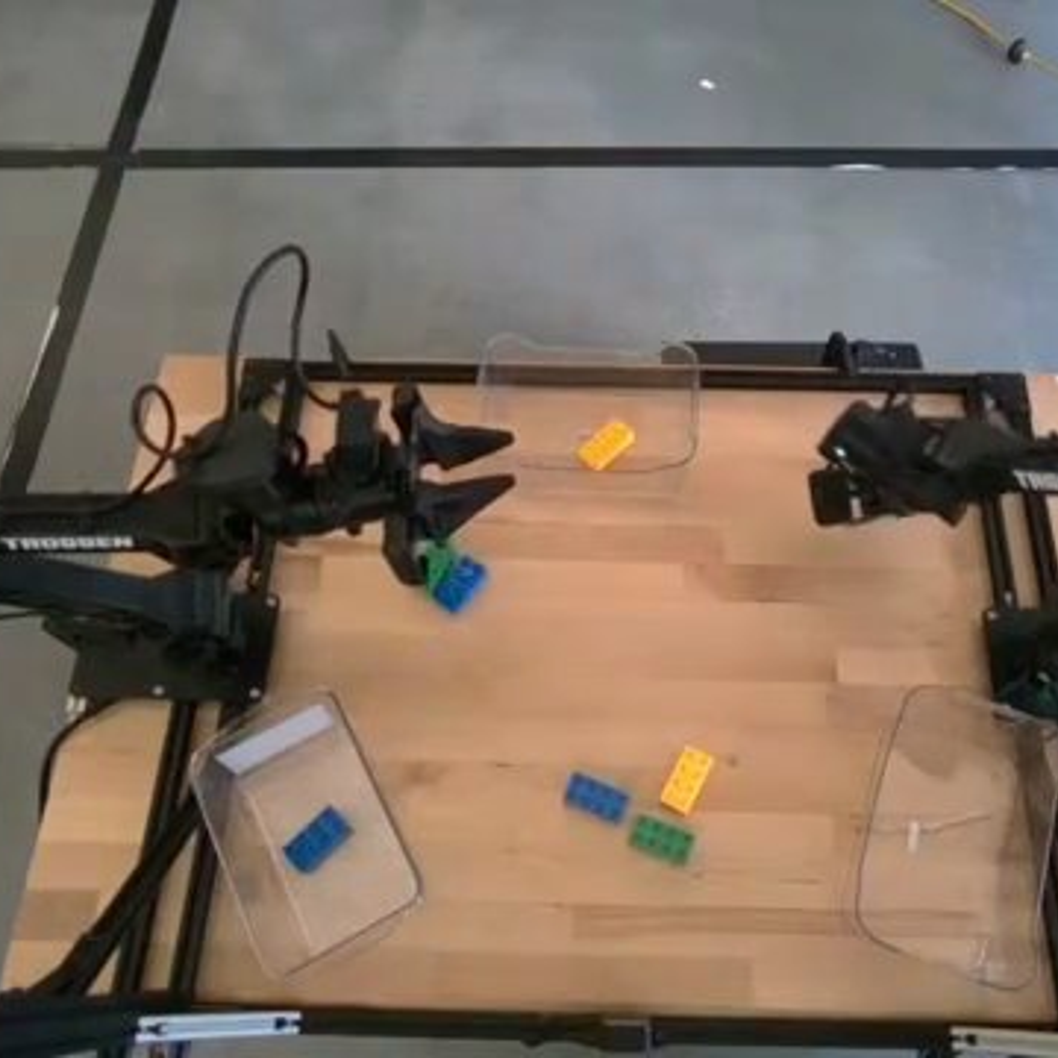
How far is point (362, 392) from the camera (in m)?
0.728
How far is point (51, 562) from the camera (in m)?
0.825
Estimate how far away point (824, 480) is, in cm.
101.6
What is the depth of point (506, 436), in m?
0.763
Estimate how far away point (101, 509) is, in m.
0.734
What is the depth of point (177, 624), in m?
0.888
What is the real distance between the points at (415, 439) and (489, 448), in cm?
6.1
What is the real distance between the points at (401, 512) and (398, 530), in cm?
1.7
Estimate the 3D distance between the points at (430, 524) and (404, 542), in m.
0.041
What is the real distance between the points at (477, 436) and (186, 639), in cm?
38.5
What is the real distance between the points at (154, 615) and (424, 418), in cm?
35.2
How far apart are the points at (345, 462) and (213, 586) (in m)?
0.315
